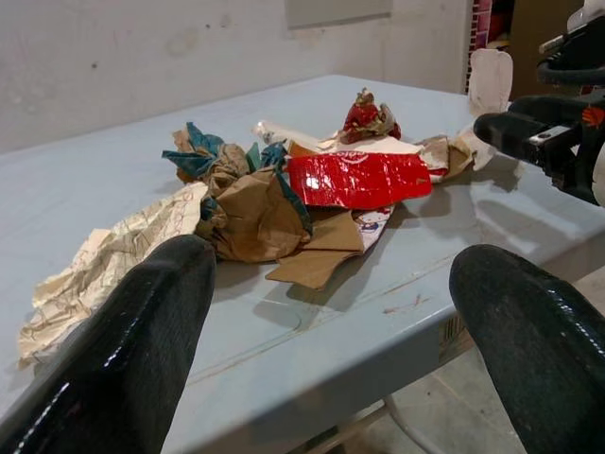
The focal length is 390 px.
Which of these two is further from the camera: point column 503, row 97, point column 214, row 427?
point column 503, row 97
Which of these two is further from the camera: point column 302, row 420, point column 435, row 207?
point column 435, row 207
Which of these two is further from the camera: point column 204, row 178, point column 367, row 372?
point column 204, row 178
